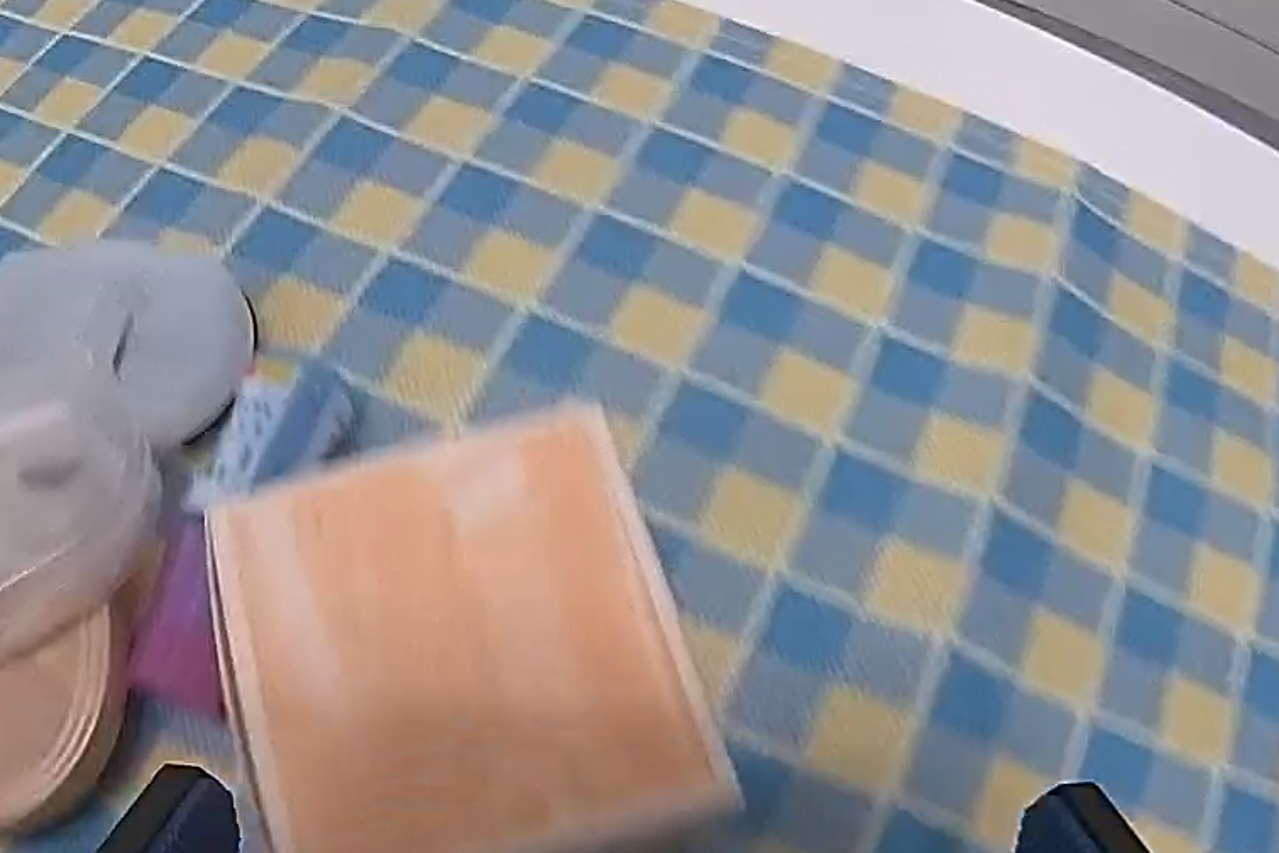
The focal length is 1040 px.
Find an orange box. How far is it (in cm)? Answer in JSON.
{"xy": [464, 709], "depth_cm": 10.8}
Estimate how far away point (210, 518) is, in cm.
11.6
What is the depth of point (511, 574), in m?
0.114
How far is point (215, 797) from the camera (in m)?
0.105
